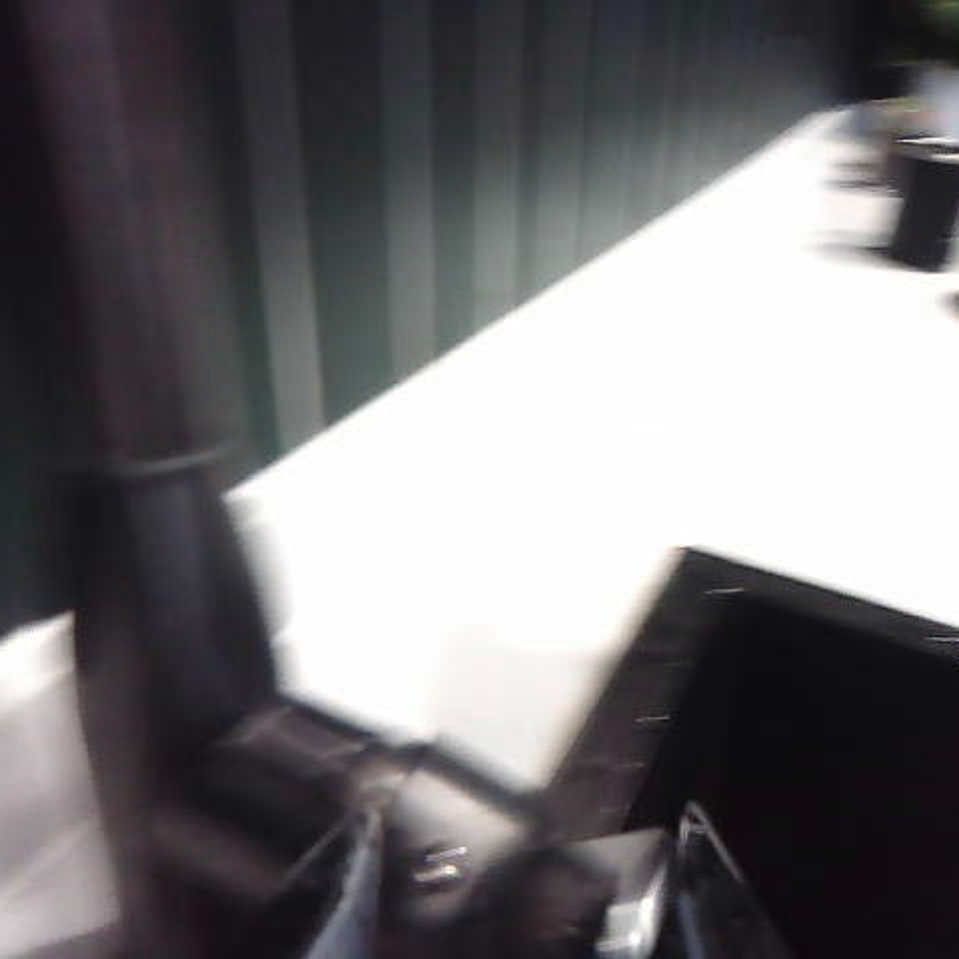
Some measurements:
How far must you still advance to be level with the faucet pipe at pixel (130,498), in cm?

I'd say 5.7 cm.

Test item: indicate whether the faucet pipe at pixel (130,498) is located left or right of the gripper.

For the faucet pipe at pixel (130,498), it's left.

